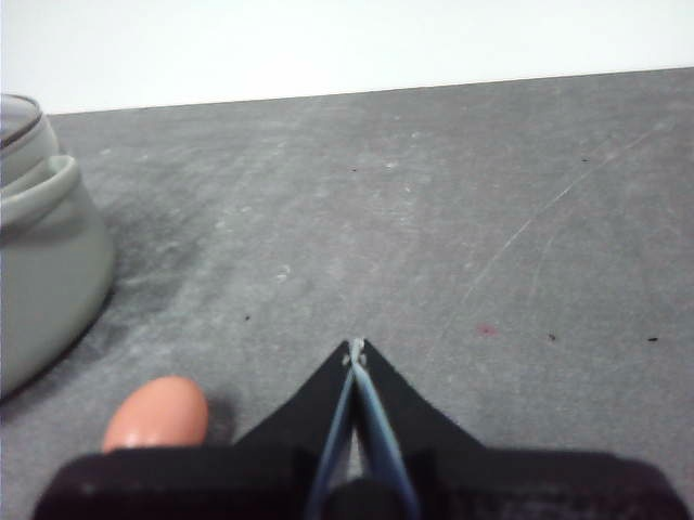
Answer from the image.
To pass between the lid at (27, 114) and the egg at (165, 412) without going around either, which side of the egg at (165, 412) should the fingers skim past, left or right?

left

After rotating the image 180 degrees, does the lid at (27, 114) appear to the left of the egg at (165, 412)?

no

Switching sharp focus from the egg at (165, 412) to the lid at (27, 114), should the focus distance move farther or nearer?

farther

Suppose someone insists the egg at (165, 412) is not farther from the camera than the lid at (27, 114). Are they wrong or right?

right

